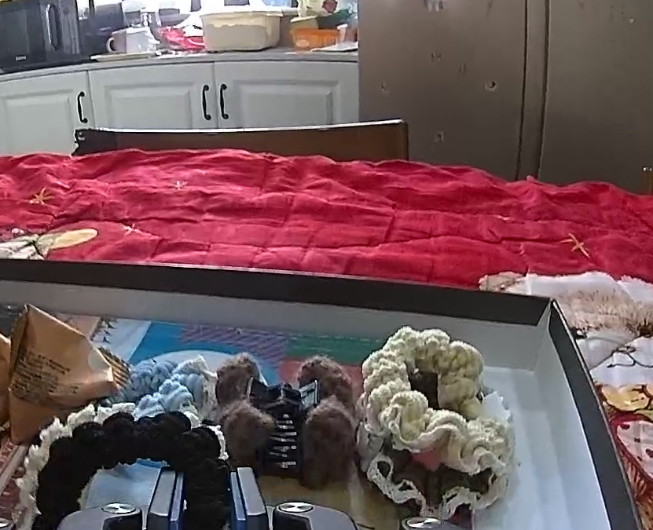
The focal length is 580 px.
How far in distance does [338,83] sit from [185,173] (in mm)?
1258

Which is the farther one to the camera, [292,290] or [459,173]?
[459,173]

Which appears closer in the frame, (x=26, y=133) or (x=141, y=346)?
(x=141, y=346)

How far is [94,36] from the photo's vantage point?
6.042 ft

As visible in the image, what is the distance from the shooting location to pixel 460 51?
1276 mm

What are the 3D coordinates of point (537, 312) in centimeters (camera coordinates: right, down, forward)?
(10.4, 2.0, 27.2)

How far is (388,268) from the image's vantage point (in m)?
0.375

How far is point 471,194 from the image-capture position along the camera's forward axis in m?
0.522

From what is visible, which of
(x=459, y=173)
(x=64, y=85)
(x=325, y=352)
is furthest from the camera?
(x=64, y=85)

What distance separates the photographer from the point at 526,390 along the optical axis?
0.259 m

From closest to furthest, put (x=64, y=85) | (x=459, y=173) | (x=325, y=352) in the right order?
1. (x=325, y=352)
2. (x=459, y=173)
3. (x=64, y=85)

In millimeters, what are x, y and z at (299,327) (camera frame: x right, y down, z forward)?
(-13, 30, 287)

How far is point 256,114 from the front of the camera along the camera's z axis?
1.771 m

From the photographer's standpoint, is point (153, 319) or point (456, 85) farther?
point (456, 85)

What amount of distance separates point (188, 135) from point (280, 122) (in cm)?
99.5

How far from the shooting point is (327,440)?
0.636 feet

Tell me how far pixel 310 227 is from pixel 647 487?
0.298m

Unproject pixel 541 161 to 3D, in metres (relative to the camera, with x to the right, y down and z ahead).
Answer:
(0.526, -0.257, 1.339)

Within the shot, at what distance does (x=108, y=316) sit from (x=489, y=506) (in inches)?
8.39

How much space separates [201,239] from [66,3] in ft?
5.667

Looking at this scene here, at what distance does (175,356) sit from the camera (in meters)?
0.268

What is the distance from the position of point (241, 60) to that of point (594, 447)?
171.2 centimetres

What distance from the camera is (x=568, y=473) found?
202 mm
